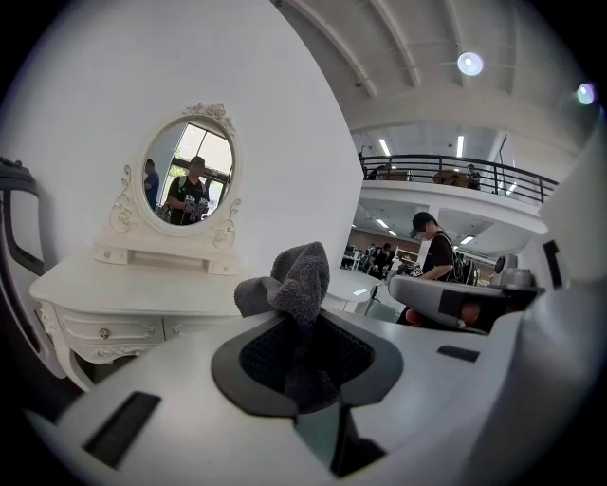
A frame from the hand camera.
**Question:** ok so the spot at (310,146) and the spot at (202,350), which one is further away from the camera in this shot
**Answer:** The spot at (310,146).

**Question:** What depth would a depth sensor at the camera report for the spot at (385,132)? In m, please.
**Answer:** Approximately 3.835 m.

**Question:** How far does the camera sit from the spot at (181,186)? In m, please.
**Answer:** Approximately 0.565 m.

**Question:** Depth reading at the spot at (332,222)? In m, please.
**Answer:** Approximately 1.479 m.

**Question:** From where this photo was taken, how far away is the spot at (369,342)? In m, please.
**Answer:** Approximately 0.059 m.

